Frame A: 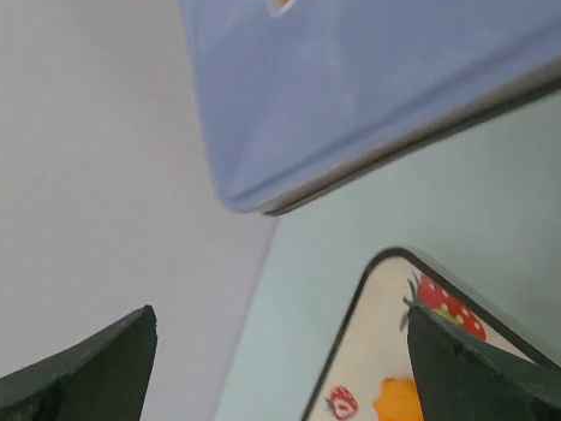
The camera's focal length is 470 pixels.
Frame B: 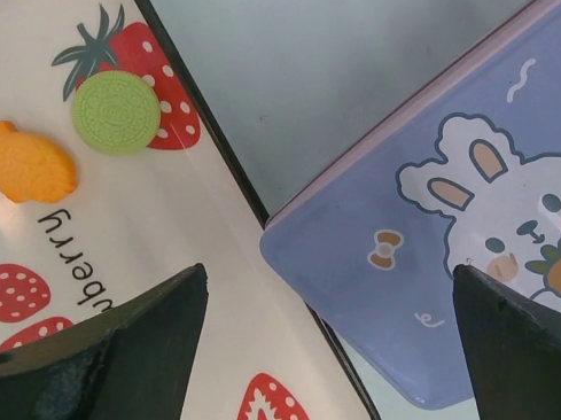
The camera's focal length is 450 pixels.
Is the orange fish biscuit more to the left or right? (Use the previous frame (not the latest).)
Right.
